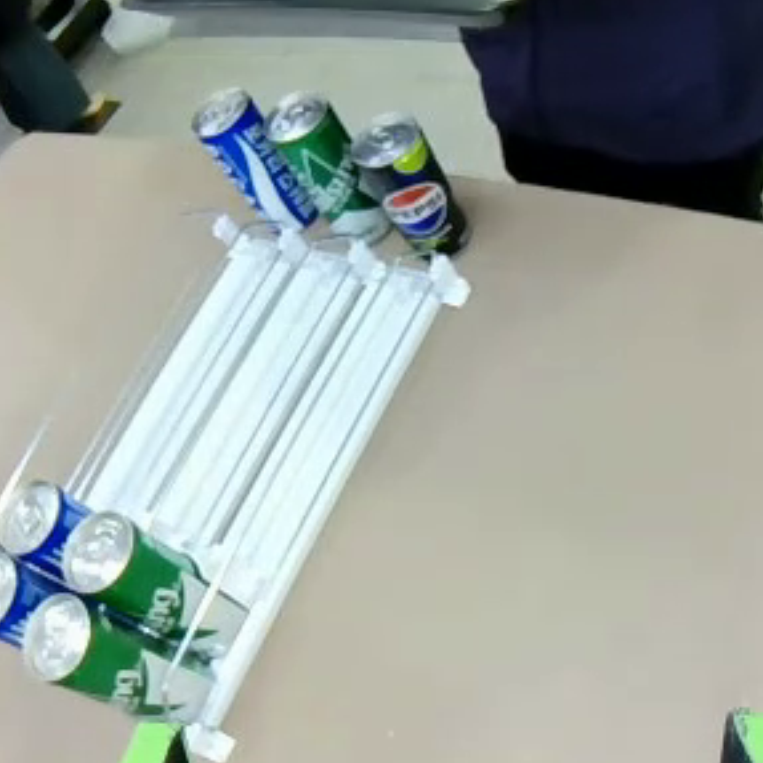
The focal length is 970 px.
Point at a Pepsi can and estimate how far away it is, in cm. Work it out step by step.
Pixel: (392, 155)
Edges: (381, 204), (442, 172)
Size in the image = sqrt((442 - 381)^2 + (204 - 172)^2) = 69 px
True size ≈ 4.9 cm
Depth = focal length * true size / size in the image = 970 * 4.9 / 69 = 68.9 cm
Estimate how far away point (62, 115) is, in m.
2.40
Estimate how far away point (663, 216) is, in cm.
68.2
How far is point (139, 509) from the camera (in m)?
0.71
